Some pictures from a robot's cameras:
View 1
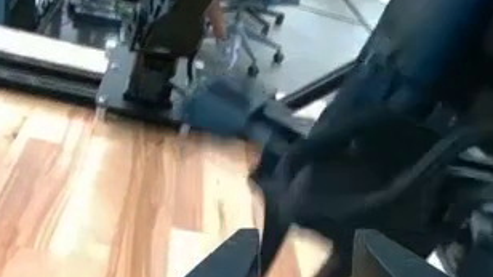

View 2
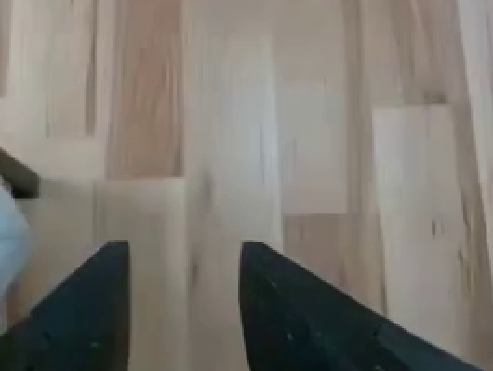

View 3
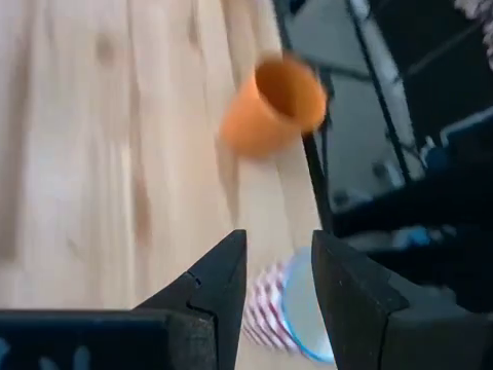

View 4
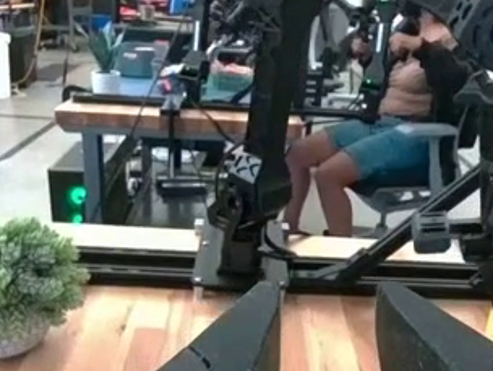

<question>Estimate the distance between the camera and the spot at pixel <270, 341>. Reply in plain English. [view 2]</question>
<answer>The depth is 0.090m.</answer>
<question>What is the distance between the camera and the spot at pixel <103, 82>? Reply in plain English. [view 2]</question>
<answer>Around 0.294m.</answer>
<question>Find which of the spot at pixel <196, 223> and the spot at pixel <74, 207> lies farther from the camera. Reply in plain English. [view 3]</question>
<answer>Farther: the spot at pixel <196, 223></answer>
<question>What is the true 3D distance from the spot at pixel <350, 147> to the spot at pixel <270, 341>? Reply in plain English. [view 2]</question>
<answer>Straight line: 0.210m.</answer>
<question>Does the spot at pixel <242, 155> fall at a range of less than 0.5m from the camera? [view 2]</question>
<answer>yes</answer>
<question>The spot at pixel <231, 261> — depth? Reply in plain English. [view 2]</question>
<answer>Depth: 0.280m.</answer>
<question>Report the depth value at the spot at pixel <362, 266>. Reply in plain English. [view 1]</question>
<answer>Somewhere near 0.096m.</answer>
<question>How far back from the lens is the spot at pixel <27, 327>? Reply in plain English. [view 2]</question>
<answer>Roughly 0.069m from the viewpoint.</answer>
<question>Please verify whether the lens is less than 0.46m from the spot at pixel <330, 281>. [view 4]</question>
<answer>no</answer>
